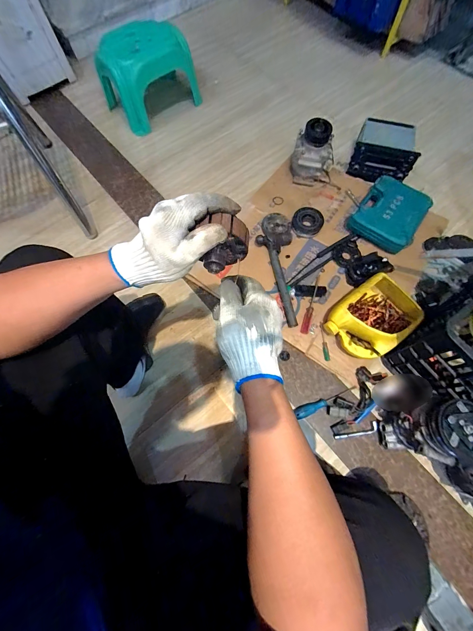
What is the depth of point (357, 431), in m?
0.710
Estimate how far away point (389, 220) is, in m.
0.902
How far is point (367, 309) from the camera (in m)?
0.715
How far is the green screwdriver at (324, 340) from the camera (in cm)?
77.9
